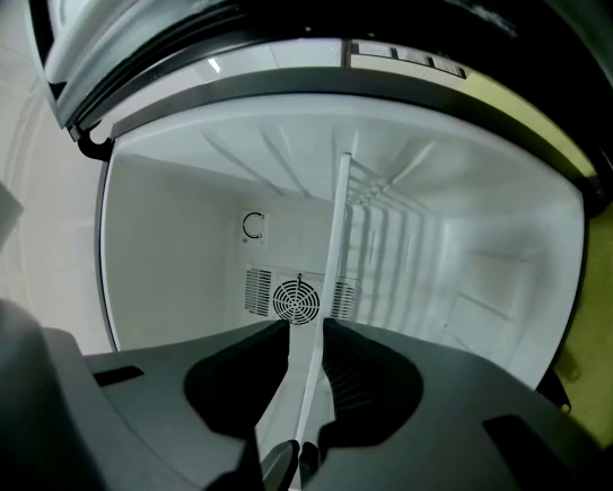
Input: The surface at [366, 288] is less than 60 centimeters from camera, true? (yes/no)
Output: yes
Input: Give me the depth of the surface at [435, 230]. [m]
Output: 0.251
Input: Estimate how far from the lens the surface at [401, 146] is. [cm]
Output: 8.0
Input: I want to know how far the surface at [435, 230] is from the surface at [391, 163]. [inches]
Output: 8.8
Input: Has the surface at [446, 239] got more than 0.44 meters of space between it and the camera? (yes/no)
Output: no
